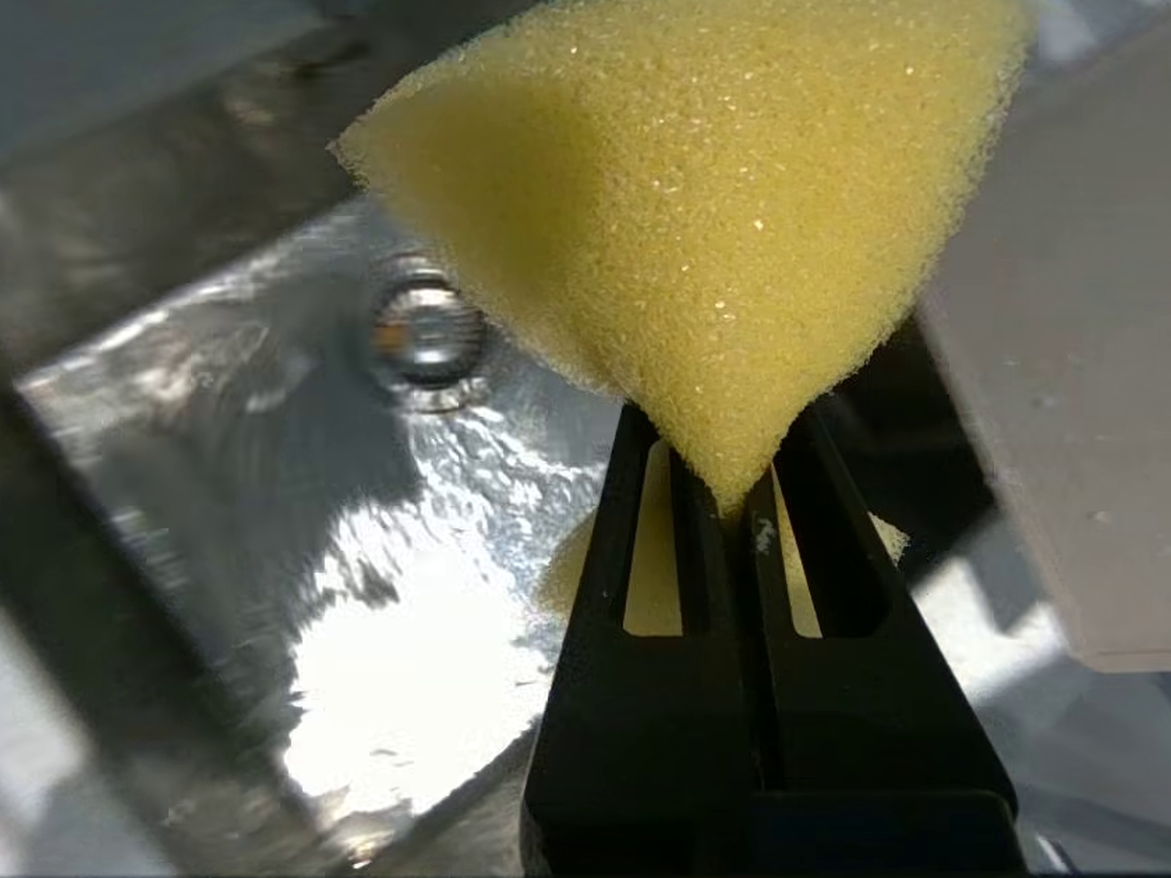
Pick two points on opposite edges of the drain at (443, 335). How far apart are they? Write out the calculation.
Physical size ≈ 7.8 cm
Edge pixels: (371, 327), (486, 340)
Size in the image = √((486 - 371)² + (340 - 327)²) = 116 px
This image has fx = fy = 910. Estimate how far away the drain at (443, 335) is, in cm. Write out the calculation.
Depth = focal length · physical size / size in the image = 910 · 7.8 / 116 = 61.2 cm
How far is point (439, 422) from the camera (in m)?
0.606
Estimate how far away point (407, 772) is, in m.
0.555
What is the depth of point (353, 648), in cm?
56.0
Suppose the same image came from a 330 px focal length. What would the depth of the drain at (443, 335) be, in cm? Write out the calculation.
Depth = focal length · physical size / size in the image = 330 · 7.8 / 116 = 22.2 cm
